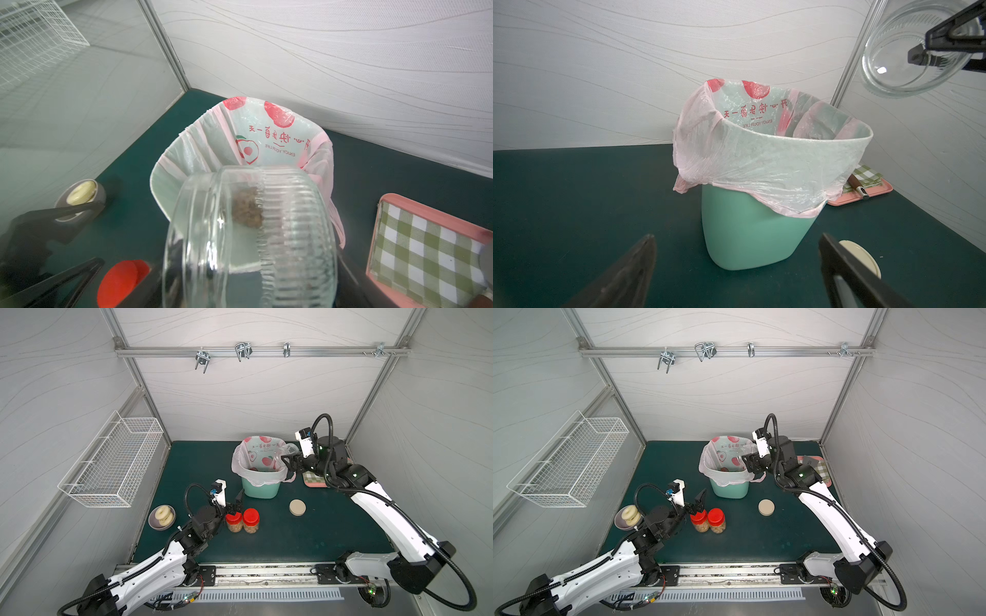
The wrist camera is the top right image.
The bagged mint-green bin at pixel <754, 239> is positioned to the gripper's right.
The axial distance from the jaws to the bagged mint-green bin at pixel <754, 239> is 101 millimetres.
